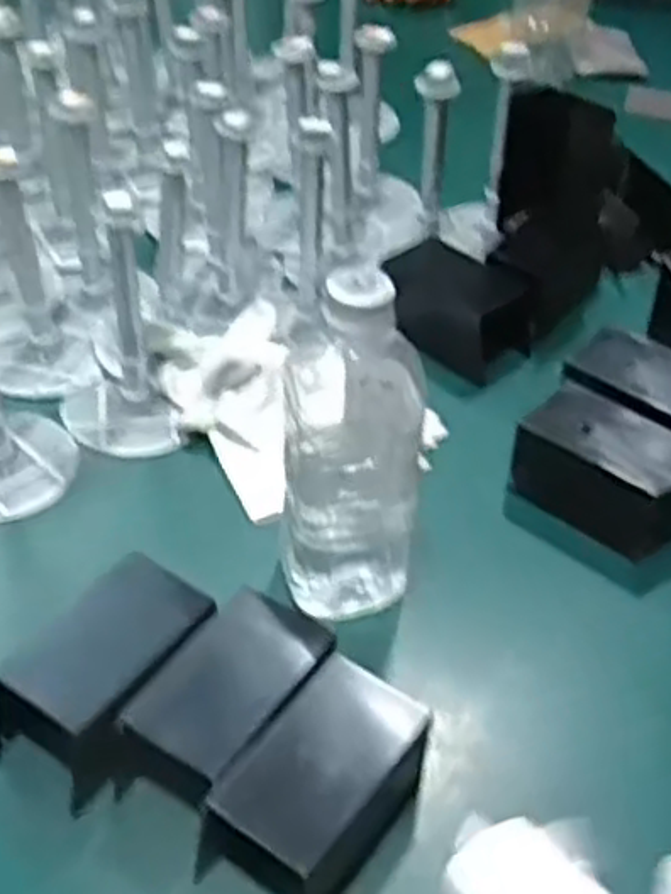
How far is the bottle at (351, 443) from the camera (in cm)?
53.5
